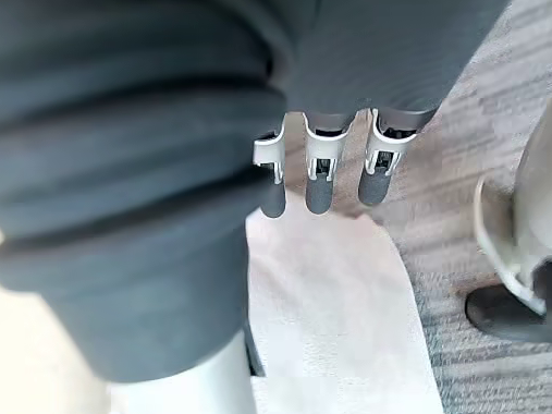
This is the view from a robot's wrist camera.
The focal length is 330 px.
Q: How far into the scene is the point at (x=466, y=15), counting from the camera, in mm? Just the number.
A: 66
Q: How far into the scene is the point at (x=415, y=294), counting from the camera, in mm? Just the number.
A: 433
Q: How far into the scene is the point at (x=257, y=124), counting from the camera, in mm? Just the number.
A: 64
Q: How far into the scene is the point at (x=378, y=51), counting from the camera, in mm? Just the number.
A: 72
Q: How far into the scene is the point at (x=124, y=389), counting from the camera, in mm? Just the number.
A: 66
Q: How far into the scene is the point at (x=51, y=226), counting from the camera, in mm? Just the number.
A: 52
